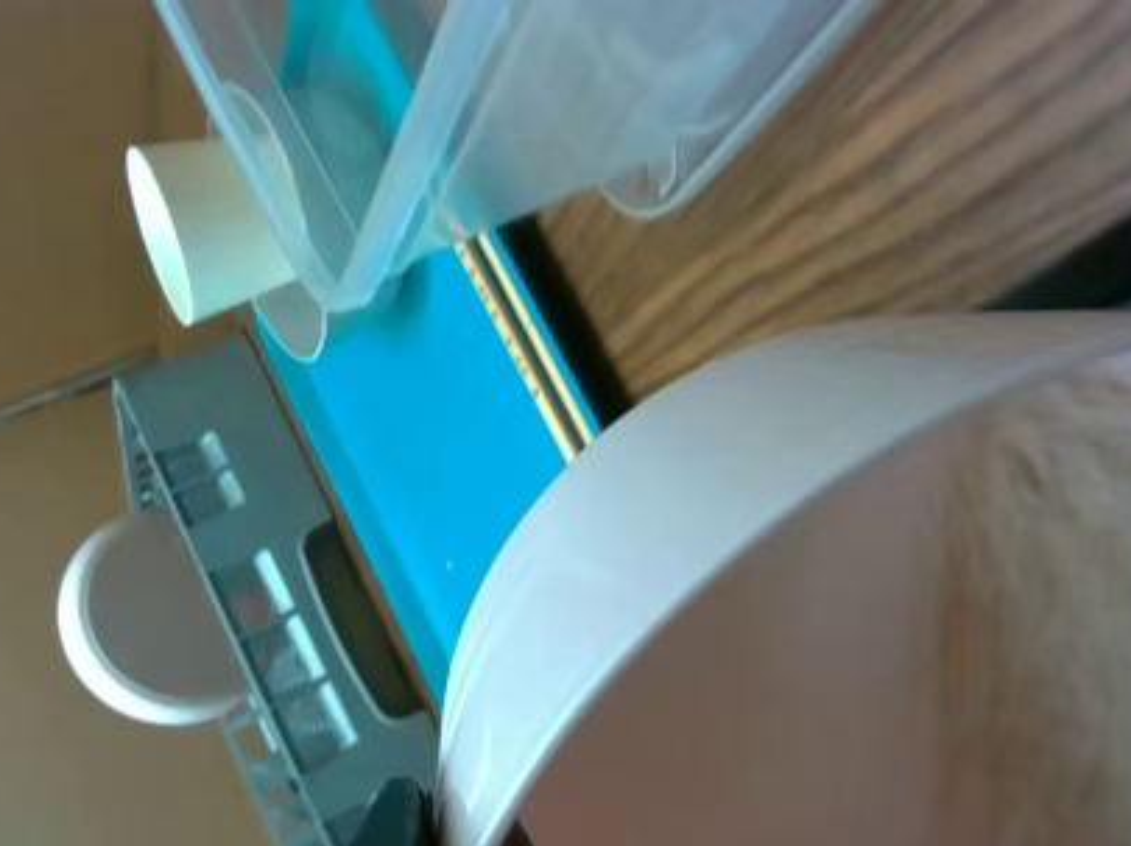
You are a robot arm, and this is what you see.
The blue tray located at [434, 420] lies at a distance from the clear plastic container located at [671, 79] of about 236 mm.
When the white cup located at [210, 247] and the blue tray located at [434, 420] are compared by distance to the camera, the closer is the white cup.
